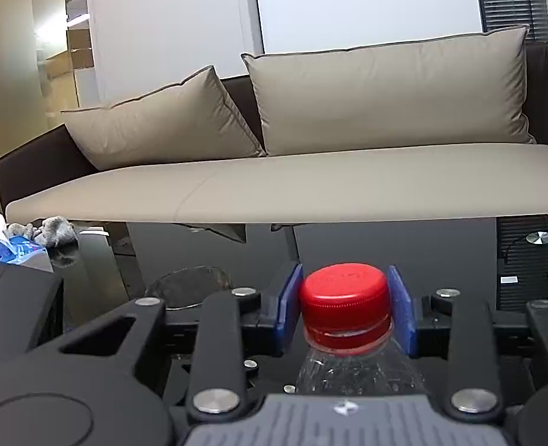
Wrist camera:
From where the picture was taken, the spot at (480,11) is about 4.7 feet away.
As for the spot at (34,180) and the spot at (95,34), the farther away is the spot at (95,34).
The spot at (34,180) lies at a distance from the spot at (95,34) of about 3.2 feet.
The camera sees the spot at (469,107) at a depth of 4.1 feet.
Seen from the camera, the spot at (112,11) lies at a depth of 6.9 feet.
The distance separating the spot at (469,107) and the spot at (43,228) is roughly 4.1 feet.
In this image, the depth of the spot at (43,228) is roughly 2.9 feet.
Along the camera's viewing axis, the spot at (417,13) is 5.0 feet out.
